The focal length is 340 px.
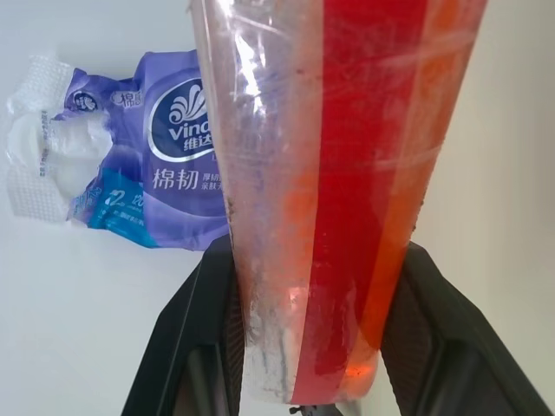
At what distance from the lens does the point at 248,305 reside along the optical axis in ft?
0.24

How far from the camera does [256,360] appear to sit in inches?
3.35

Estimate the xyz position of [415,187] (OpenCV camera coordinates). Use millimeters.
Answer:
(24, -4, 60)

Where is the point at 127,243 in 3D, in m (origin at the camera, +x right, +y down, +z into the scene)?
(-0.202, 0.043, 0.458)

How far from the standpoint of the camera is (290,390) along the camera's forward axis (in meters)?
0.09

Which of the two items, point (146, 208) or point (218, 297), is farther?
point (146, 208)

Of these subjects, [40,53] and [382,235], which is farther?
[40,53]

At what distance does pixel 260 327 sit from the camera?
0.08 meters

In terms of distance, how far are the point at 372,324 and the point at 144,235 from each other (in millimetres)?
392

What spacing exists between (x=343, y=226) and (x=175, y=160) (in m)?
0.37

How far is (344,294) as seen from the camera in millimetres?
67

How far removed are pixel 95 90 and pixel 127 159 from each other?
0.09 metres

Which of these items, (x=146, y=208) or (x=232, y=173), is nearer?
(x=232, y=173)

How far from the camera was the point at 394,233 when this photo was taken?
0.06 m

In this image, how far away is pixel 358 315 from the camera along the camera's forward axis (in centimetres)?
7.1

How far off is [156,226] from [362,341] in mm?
369

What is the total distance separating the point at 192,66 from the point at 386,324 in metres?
0.38

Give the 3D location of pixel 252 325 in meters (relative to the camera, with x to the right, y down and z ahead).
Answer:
(-0.006, 0.025, 0.077)

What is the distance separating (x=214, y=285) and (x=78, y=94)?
1.469 ft

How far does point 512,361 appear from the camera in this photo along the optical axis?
0.06m

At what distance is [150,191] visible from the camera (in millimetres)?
407
